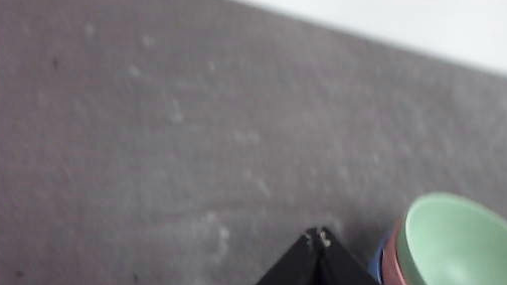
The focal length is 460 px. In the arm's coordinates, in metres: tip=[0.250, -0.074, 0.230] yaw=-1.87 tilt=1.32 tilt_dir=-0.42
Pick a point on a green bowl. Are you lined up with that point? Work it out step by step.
Green bowl: pixel (486, 267)
Going straight down, the gripper lands: below the picture
Gap right in the picture ≈ 0.234 m
Gap up in the picture ≈ 0.180 m
Picture right, in the arm's axes = (cos(yaw), sin(yaw)) = (cos(-1.87), sin(-1.87)) = (-0.295, -0.956)
Picture up, in the arm's axes = (-sin(yaw), cos(yaw)) = (0.956, -0.295)
Move = gap right * picture right + gap up * picture up = 0.234 * (-0.295, -0.956) + 0.180 * (0.956, -0.295) = (0.103, -0.277) m
Target = tip + move = (0.250, -0.074) + (0.103, -0.277) = (0.353, -0.351) m
Distance to move = sqrt(0.103^2 + (-0.277)^2) = 0.296 m
Lined up (within 0.02 m)? 0.296 >= 0.02, so no
